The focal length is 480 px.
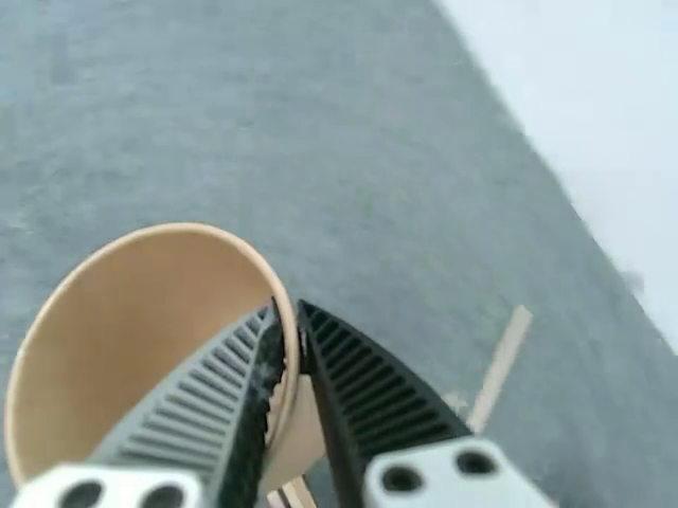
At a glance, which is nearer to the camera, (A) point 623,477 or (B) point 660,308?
(A) point 623,477

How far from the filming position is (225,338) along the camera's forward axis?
108 millimetres

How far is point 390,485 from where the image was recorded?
0.073m

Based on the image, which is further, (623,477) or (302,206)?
(623,477)

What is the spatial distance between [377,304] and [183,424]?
22.0 centimetres

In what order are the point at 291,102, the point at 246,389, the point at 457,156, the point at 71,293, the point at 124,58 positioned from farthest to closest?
the point at 457,156 > the point at 291,102 > the point at 124,58 > the point at 71,293 > the point at 246,389

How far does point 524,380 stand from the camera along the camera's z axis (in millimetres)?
333

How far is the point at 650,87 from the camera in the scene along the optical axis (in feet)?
1.095

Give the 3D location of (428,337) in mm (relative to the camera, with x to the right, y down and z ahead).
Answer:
(57, 53, 309)

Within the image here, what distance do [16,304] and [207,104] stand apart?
5.87 inches

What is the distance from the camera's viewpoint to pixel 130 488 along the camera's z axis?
0.069 meters

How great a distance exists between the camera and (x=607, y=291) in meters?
0.392

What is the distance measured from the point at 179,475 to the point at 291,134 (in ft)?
0.857

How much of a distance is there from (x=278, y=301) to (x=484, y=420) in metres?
0.236

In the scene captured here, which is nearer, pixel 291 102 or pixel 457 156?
pixel 291 102

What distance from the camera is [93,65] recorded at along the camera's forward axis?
266 millimetres

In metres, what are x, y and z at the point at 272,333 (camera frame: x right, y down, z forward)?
(-0.016, 0.019, 0.113)

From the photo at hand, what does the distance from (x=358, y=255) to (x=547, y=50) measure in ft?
0.753

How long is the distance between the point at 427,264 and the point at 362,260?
50 millimetres

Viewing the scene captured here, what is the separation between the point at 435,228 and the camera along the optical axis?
0.337 metres

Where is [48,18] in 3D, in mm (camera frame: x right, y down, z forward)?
(-161, -130, 263)

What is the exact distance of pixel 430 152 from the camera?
355 mm

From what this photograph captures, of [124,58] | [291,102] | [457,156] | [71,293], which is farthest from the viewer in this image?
[457,156]
